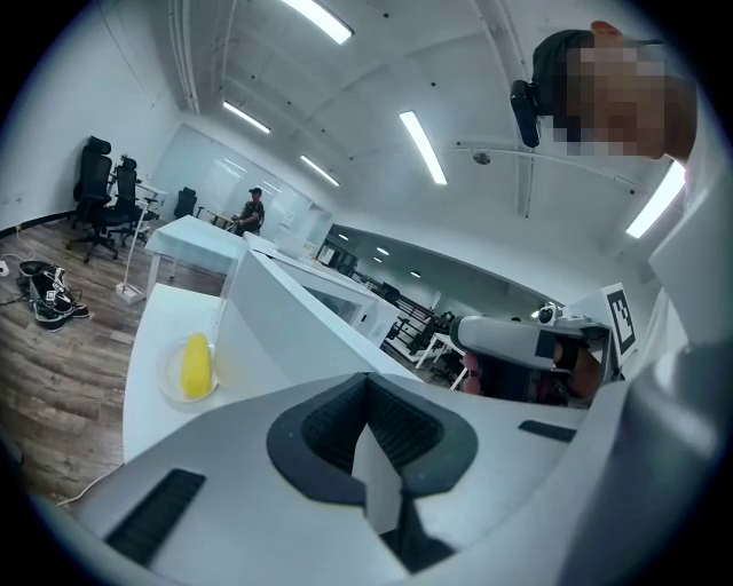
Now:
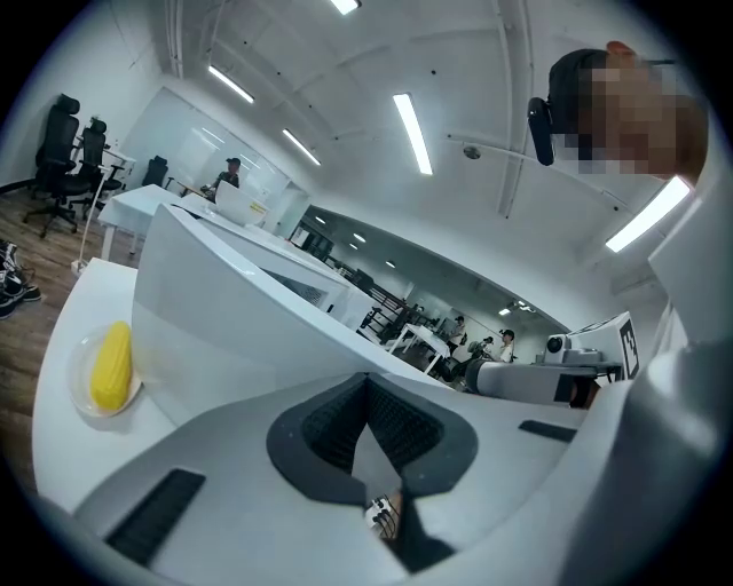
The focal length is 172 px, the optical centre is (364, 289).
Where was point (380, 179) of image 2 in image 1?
[398, 192]
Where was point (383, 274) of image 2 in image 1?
[409, 285]
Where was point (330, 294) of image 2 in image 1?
[363, 307]
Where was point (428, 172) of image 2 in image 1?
[442, 181]
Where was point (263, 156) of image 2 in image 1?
[285, 181]
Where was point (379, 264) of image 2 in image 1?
[405, 276]
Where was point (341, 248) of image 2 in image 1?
[366, 263]
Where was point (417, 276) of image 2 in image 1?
[443, 284]
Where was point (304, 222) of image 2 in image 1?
[328, 241]
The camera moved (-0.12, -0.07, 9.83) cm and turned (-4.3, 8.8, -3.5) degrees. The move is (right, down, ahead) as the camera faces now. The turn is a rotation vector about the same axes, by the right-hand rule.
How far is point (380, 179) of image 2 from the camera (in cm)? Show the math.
Same point in image 1: (398, 192)
Lens distortion: too large to triangulate
Depth by eye ≈ 386.0 cm
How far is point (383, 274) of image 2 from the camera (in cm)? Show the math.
Same point in image 1: (409, 285)
Lens distortion: small
With the camera's turn undone = (409, 285) rotated by (4.3, -8.8, 3.5) degrees = (382, 274)
Disparity in x = 382 - 383 = -1 px, too small to triangulate
Depth by eye ≈ 499.8 cm
